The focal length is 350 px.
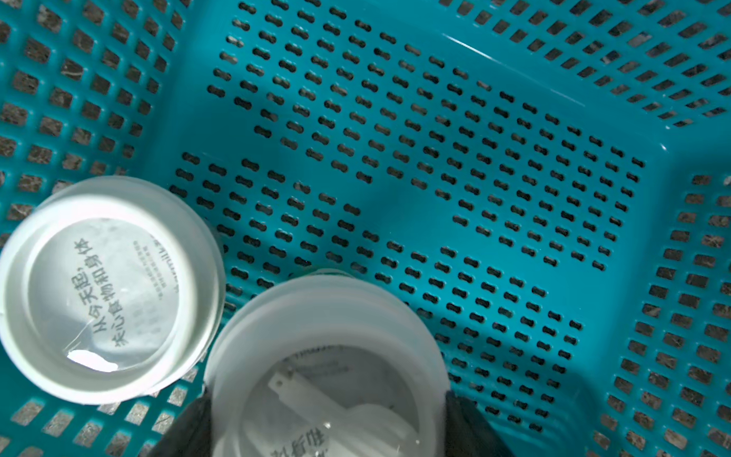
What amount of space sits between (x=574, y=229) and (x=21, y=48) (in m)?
0.270

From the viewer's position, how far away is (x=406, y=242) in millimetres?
207

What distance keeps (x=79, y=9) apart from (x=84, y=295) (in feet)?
0.308

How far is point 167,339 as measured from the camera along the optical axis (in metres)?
0.113

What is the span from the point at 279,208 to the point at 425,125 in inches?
3.67

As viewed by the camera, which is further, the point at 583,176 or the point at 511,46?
the point at 583,176

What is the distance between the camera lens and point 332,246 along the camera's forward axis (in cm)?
19.8

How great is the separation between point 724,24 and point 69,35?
0.252 m

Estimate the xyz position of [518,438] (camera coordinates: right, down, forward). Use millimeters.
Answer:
(90, 117, 232)

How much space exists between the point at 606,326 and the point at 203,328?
23.3cm

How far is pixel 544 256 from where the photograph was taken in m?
0.227

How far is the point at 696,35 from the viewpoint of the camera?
0.165 metres

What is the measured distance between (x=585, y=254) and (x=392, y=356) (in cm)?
18.7

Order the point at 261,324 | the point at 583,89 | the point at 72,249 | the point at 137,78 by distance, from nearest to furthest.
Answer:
the point at 261,324
the point at 72,249
the point at 137,78
the point at 583,89

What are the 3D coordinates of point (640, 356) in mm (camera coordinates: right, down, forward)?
(150, 65, 219)

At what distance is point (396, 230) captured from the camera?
205mm

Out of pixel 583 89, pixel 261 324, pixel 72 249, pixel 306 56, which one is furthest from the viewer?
pixel 583 89

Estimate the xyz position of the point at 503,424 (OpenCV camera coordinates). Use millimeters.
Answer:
(80, 109, 230)

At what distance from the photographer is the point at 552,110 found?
8.59 inches

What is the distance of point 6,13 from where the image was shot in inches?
3.48

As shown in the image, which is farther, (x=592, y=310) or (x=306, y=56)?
(x=592, y=310)

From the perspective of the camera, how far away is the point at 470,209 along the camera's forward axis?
215mm
